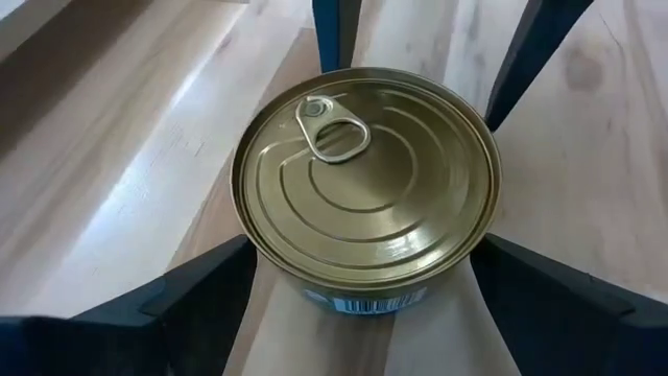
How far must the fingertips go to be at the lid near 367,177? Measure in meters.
0.027 m
